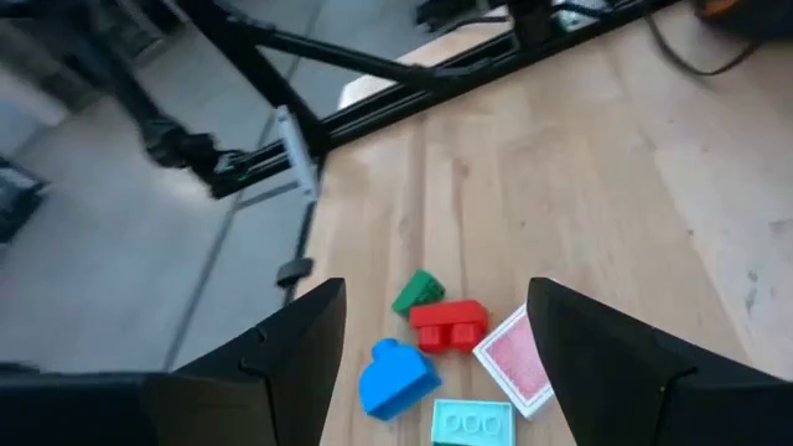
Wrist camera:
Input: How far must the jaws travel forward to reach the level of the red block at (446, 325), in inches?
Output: 7.7 in.
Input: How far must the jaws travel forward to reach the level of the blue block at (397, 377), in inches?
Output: 6.8 in.
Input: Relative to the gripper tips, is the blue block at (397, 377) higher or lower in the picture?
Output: Lower.
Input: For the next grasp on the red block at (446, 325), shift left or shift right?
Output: Right.
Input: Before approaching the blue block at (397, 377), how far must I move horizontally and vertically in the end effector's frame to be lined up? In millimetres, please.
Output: Left 12 mm, down 181 mm.
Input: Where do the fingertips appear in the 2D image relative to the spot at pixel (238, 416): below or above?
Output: Above.
